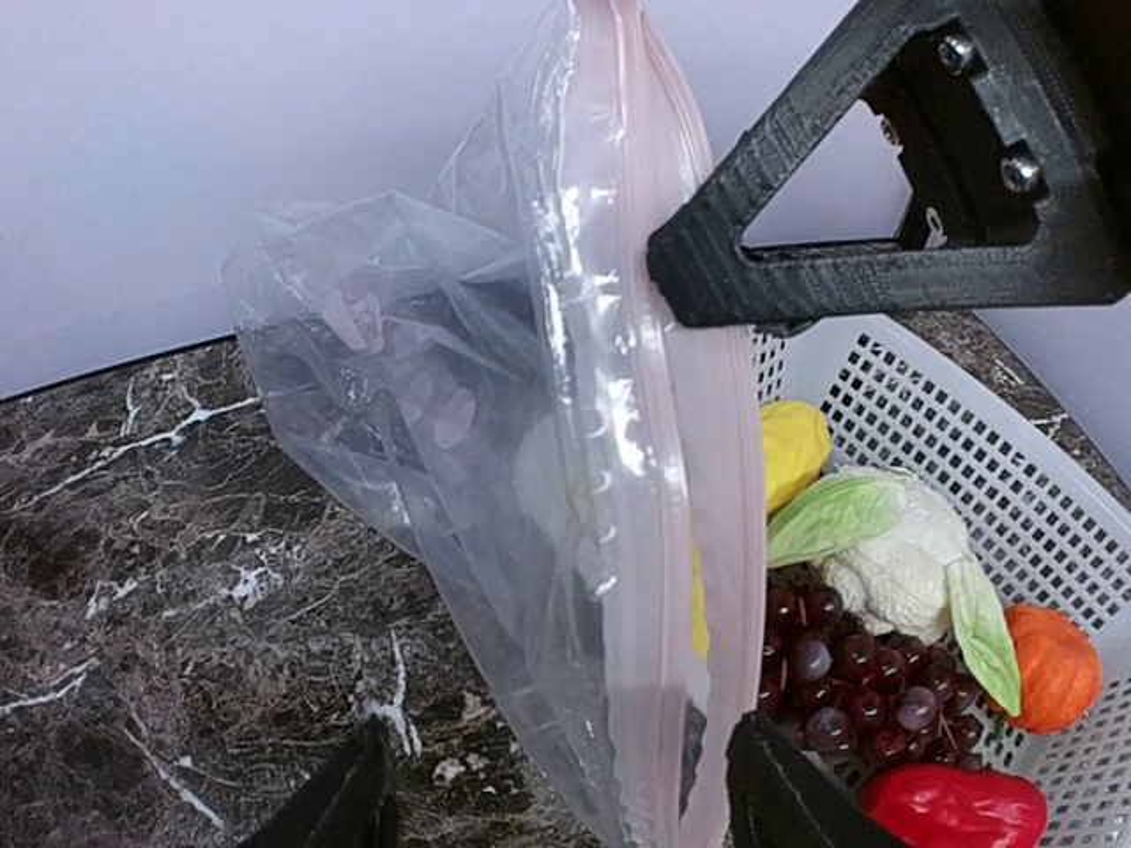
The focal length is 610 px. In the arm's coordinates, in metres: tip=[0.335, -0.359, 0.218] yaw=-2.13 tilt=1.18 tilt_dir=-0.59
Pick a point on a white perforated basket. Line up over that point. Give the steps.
White perforated basket: at (1050, 534)
Spot straight below the gripper: (534, 840)
Offset right in the image ~ 0.303 m
Offset up in the image ~ 0.117 m
Image right, in the arm's axes = (cos(yaw), sin(yaw)) = (cos(-2.13), sin(-2.13)) = (-0.531, -0.848)
Image up, in the arm's axes = (-sin(yaw), cos(yaw)) = (0.848, -0.531)
Move = offset right * image right + offset up * image up = 0.303 * (-0.531, -0.848) + 0.117 * (0.848, -0.531) = (-0.062, -0.319) m
Target = tip + move = (0.335, -0.359) + (-0.062, -0.319) = (0.273, -0.678) m
Length of the move = sqrt((-0.062)**2 + (-0.319)**2) = 0.325 m
Already lined up (within 0.02 m)? 0.325 >= 0.02, so no
